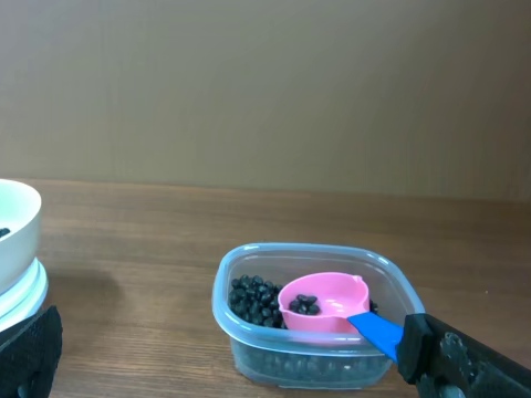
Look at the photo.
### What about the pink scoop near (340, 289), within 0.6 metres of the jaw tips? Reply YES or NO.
YES.

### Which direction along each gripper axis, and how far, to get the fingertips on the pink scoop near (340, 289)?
Right 0.092 metres, then down 0.136 metres, then forward 0.187 metres.

